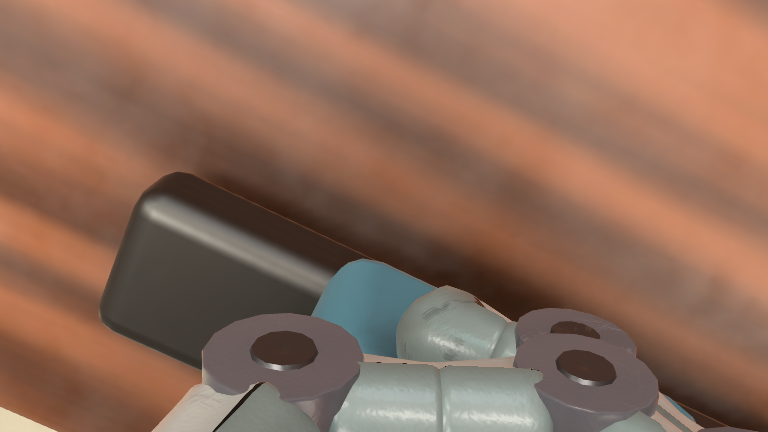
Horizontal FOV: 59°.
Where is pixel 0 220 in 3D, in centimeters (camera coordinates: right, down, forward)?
(-13.5, 0.2, 24.1)

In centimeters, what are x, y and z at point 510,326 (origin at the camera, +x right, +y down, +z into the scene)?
(2.0, 1.7, 10.8)

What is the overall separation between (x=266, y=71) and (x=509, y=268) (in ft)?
0.336

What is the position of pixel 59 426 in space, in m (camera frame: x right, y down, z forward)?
(-0.129, 0.084, 0.272)

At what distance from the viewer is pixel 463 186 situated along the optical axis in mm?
222

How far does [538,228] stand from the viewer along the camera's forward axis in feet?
0.739

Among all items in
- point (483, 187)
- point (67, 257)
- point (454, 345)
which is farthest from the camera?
point (67, 257)

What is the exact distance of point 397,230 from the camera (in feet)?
0.753

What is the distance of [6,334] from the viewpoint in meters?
0.258

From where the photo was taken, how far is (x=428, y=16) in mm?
205

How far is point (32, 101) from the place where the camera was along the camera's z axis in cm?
22.4

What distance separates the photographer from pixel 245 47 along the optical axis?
0.697 ft

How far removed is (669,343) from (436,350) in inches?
6.16

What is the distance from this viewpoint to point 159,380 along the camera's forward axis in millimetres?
259

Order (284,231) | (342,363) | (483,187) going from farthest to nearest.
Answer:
(483,187) > (284,231) > (342,363)

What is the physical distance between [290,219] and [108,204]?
0.208 ft

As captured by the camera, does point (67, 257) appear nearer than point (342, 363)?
No

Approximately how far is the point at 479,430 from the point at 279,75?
0.537 feet

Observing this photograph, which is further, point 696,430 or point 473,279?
point 473,279

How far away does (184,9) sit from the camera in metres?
0.210

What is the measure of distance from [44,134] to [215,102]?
60 millimetres

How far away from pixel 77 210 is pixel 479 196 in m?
0.138

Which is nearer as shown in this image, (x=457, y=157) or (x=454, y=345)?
(x=454, y=345)
